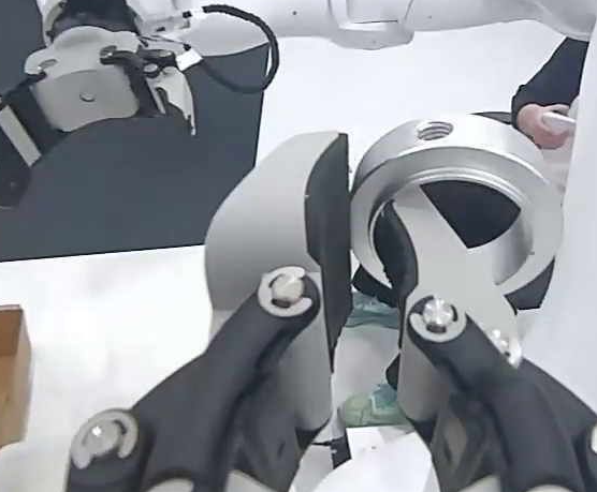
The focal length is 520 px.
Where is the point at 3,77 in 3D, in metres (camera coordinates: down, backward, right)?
(-0.346, -1.079, -0.606)

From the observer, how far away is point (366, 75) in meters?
3.239

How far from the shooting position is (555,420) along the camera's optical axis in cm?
7.3

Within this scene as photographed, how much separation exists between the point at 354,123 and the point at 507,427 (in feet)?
8.965

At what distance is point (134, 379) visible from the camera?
1.874ft

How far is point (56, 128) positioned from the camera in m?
0.344

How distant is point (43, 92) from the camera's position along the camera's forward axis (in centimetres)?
32.6

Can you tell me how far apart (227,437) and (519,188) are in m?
0.081

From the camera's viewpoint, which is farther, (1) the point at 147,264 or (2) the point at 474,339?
(1) the point at 147,264

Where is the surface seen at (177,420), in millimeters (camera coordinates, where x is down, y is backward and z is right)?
(24, -75, -16)

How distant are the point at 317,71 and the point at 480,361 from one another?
130.72 inches

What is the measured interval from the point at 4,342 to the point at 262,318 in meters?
0.556

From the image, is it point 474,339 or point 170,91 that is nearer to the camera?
point 474,339

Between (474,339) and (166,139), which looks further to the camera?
(166,139)

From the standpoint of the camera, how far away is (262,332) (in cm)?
8.5

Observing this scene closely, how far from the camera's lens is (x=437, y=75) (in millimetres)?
3369

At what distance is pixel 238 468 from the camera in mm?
76
